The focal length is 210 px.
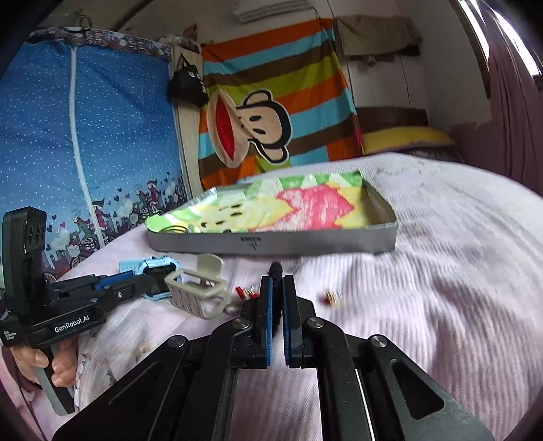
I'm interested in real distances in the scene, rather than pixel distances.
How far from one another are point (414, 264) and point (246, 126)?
5.166ft

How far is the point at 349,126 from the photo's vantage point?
1.30 metres

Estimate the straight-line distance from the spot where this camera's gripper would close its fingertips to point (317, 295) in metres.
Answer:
0.06

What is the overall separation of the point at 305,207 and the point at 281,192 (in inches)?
3.36

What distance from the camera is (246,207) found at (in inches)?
16.22

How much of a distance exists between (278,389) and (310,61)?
6.563 feet

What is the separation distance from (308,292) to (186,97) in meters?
1.55

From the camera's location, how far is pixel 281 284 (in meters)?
0.12

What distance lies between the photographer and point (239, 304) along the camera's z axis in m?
0.18

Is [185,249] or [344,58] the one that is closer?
[185,249]

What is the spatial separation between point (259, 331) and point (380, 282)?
0.13 m

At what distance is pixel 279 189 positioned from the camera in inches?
17.44

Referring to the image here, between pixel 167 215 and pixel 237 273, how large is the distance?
19.7 cm

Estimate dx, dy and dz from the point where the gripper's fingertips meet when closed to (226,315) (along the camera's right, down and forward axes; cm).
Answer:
(-4.1, 3.9, 3.8)

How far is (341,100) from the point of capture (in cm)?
130.1

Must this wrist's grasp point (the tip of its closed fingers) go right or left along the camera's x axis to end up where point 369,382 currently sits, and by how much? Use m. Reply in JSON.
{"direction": "right", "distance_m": 0.033}

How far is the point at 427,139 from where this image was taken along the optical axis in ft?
3.04

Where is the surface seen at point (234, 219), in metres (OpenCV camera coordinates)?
(-0.067, -0.017, 0.365)

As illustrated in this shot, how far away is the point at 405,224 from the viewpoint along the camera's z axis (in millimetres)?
232

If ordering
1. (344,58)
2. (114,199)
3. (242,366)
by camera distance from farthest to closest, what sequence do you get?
1. (344,58)
2. (114,199)
3. (242,366)

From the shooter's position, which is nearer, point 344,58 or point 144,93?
point 144,93

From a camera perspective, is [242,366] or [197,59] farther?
[197,59]

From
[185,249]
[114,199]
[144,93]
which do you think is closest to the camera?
[185,249]

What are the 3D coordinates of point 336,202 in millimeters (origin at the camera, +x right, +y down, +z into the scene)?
(115, -48, 362)

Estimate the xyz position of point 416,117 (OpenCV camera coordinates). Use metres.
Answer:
(1.223, -0.950, 1.262)

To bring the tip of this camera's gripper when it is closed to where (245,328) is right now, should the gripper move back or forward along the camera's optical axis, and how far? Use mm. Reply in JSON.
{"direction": "back", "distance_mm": 53}

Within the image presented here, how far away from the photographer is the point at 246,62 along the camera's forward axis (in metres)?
1.40
